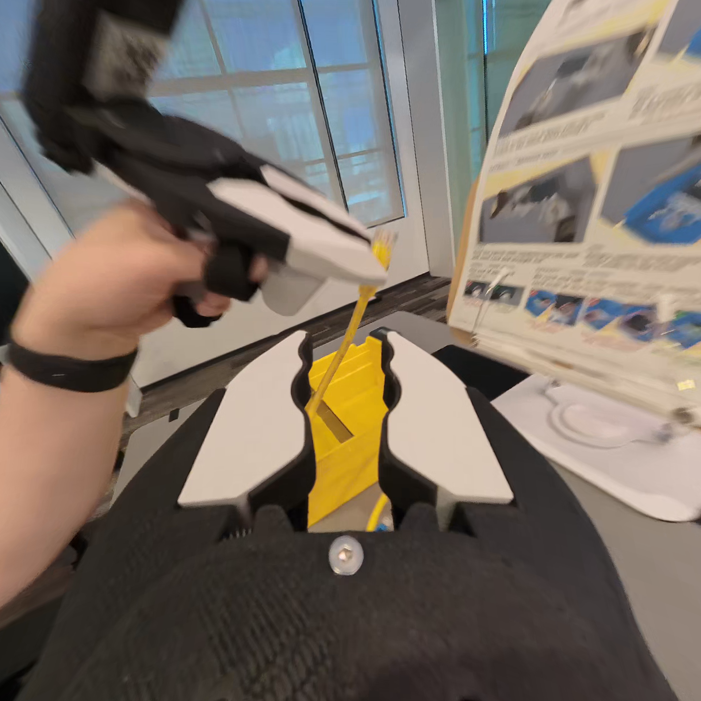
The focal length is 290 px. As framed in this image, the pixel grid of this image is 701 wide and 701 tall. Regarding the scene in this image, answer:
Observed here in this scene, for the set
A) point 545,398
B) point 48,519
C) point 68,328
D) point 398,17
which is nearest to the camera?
point 68,328

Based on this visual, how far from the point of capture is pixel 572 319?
0.290 m

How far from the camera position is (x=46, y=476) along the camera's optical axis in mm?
201

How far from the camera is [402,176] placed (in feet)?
10.393

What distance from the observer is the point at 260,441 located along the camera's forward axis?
0.075 metres

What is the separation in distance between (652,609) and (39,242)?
10.253 feet

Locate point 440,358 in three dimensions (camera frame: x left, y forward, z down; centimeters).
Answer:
(-18.8, 61.7, 1.6)

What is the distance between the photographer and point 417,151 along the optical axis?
3.107 meters

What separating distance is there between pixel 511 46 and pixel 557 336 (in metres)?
4.929

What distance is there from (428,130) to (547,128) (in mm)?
3282

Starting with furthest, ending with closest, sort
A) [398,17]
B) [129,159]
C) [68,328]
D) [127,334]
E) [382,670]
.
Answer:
[398,17], [127,334], [68,328], [129,159], [382,670]

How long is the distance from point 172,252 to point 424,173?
3637 millimetres

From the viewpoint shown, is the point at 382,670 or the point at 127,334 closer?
the point at 382,670

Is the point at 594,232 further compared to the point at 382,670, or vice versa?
the point at 594,232

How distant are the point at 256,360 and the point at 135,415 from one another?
2728 millimetres

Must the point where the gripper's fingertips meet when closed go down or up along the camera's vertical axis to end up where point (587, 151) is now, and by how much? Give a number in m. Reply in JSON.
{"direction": "up", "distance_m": 0.177}

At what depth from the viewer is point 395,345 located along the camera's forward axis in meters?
0.116

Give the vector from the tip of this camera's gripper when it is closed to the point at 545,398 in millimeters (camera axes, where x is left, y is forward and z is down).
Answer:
(-296, 300, 80)

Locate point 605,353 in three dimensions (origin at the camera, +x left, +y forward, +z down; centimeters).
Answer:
(-23.1, 26.6, 0.2)

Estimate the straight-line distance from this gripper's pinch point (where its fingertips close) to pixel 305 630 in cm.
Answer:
11.3

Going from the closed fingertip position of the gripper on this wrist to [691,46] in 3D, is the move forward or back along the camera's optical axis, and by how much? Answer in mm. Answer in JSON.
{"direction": "forward", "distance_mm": 72}

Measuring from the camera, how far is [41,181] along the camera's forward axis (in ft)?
6.605

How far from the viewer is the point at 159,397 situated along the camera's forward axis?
245.5cm

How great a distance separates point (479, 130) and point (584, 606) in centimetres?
461.8

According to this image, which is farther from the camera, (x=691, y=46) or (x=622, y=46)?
(x=622, y=46)

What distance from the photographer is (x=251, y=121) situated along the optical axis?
2480 millimetres

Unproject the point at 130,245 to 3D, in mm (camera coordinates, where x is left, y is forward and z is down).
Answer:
(107, 143, -51)
